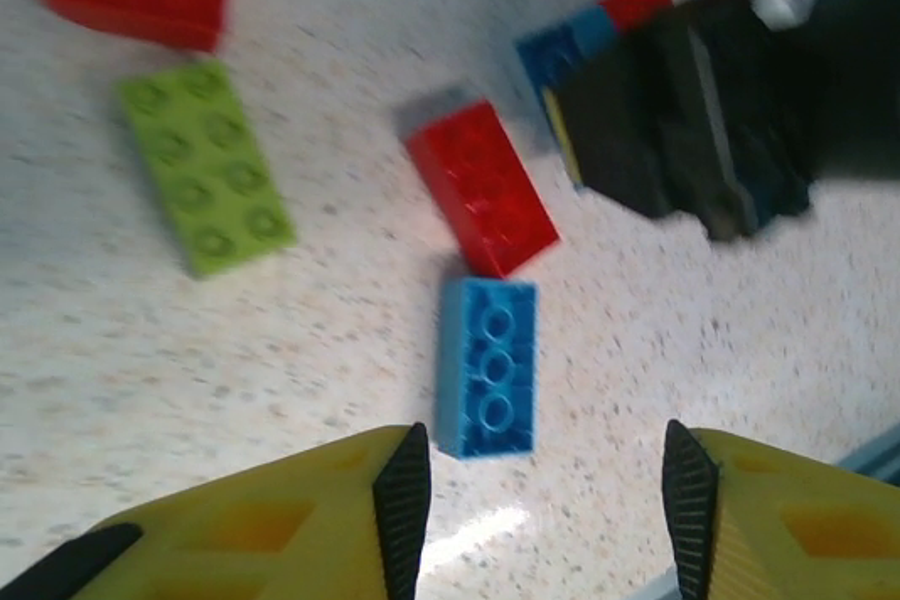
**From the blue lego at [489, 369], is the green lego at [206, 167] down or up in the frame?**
up

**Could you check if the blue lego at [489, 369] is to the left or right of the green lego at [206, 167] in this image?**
right

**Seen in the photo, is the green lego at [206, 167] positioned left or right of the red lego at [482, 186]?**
left

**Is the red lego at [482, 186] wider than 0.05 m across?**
nope

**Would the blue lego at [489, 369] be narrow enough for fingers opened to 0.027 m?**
nope

